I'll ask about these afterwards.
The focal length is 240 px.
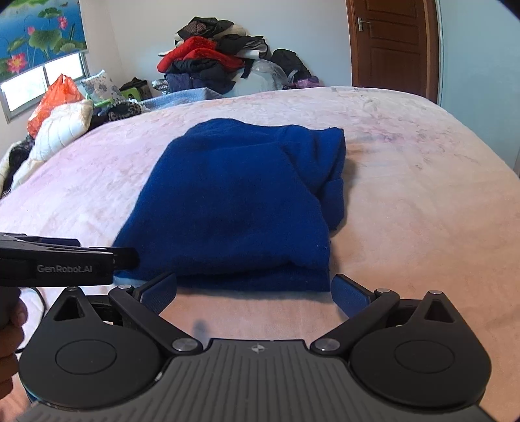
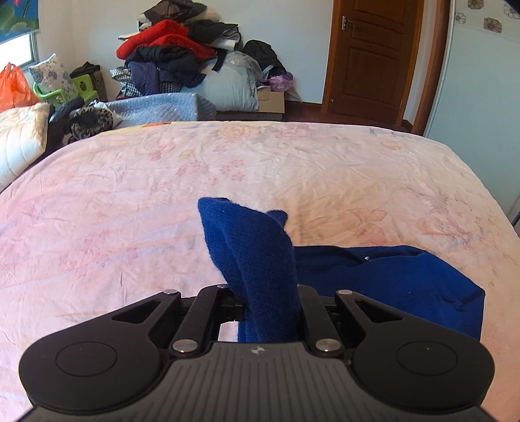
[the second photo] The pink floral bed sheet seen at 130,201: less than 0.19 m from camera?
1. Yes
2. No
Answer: 2
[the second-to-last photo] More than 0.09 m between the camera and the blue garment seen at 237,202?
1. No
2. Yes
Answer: 2
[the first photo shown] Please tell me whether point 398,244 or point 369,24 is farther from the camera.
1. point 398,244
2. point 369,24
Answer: 2
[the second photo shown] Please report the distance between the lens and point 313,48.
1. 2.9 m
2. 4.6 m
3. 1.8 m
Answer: 3
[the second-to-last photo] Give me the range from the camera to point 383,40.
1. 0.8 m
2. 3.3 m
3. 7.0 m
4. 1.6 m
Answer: 4
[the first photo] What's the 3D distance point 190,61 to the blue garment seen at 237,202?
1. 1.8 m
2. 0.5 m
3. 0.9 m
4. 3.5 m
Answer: 1
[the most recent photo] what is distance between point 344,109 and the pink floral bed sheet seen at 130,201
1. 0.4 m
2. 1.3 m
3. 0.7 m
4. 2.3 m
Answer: 4
